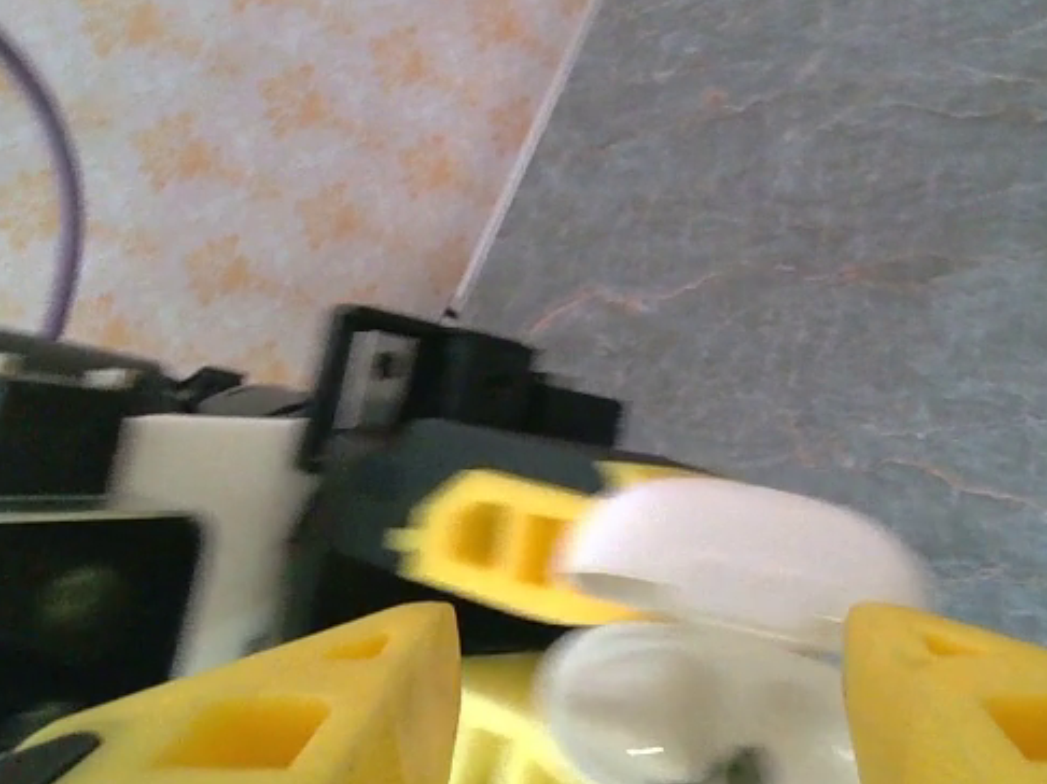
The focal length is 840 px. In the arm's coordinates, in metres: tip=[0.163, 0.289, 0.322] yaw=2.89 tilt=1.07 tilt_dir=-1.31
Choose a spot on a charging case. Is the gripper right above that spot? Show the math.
Charging case: pixel (701, 714)
Spot straight below the gripper: (701, 644)
Gap right in the image ≈ -0.003 m
Gap up in the image ≈ -0.008 m
Image right, in the arm's axes = (cos(yaw), sin(yaw)) = (cos(2.89), sin(2.89)) = (-0.969, 0.249)
Image up, in the arm's axes = (-sin(yaw), cos(yaw)) = (-0.249, -0.969)
Move = gap right * image right + gap up * image up = -0.003 * (-0.969, 0.249) + (-0.008) * (-0.249, -0.969) = (0.005, 0.007) m
Target = tip + move = (0.163, 0.289) + (0.005, 0.007) = (0.168, 0.296) m
Distance to move = sqrt(0.005^2 + 0.007^2) = 0.009 m
Lined up (within 0.02 m)? 0.009 < 0.02, so yes
